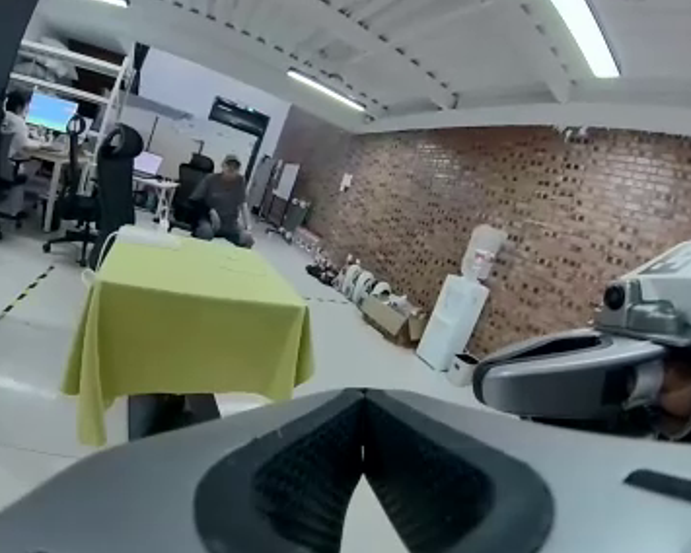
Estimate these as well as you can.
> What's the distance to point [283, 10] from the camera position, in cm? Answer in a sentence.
Point [283, 10] appears at a camera distance of 241cm.
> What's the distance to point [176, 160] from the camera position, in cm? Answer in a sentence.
Point [176, 160] appears at a camera distance of 449cm.
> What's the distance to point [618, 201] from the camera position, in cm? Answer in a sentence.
Point [618, 201] appears at a camera distance of 164cm.
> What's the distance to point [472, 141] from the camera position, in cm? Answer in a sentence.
Point [472, 141] appears at a camera distance of 286cm.
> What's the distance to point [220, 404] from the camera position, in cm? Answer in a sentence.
Point [220, 404] appears at a camera distance of 132cm.
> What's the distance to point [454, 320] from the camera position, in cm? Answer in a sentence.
Point [454, 320] appears at a camera distance of 242cm.
